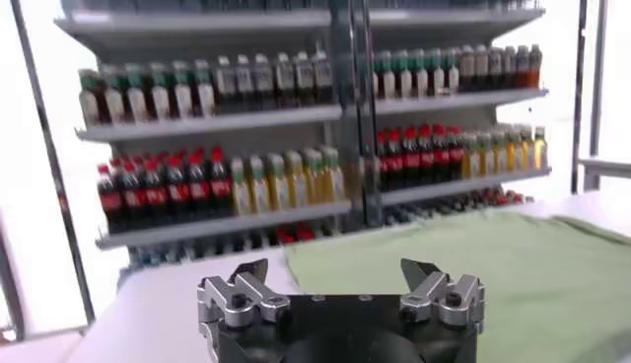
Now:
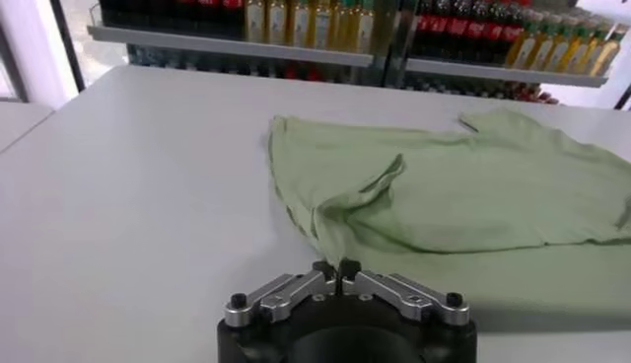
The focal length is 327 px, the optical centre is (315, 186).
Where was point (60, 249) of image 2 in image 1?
out of view
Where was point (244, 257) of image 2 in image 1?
out of view
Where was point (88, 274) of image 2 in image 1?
out of view
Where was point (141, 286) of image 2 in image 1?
out of view
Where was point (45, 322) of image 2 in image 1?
out of view
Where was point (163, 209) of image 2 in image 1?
out of view
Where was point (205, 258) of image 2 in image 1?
out of view
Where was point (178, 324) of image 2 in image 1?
out of view
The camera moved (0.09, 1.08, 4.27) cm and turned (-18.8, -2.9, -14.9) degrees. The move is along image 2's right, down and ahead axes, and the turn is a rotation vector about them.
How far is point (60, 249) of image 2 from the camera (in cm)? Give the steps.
Same point in image 1: out of view, so can't triangulate
Depth ≈ 25.2 cm
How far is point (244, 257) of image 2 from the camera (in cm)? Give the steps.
Same point in image 1: out of view, so can't triangulate
Depth ≈ 27.1 cm
